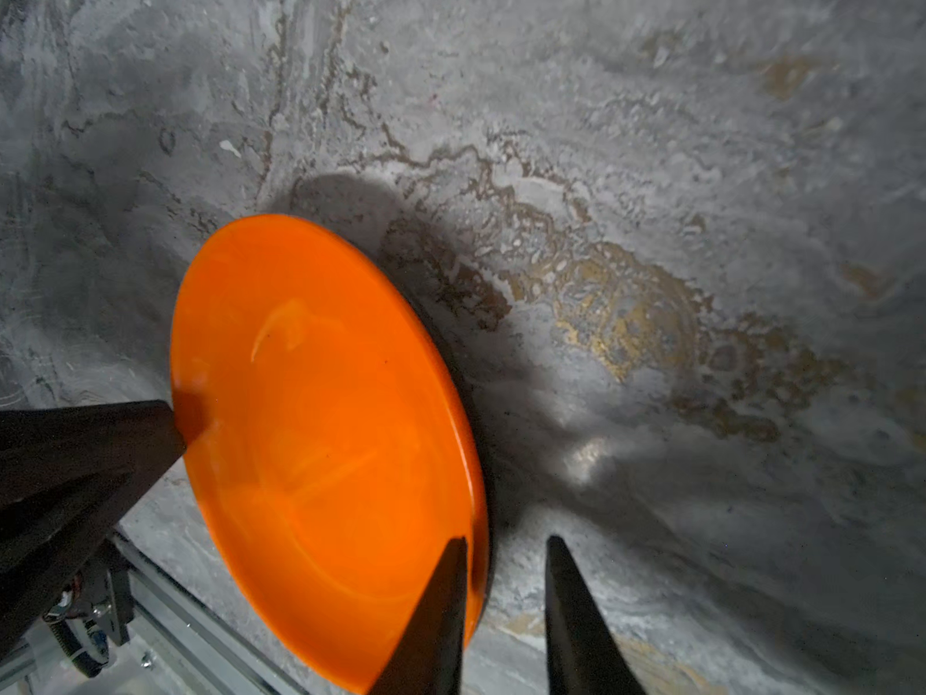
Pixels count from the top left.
Report the distance the orange plate at pixel (x=334, y=459) lies ahead of the fingertips along the gripper's heading. In m, please. Number only.
0.048
right shift needed to reach the orange plate at pixel (x=334, y=459)?
No
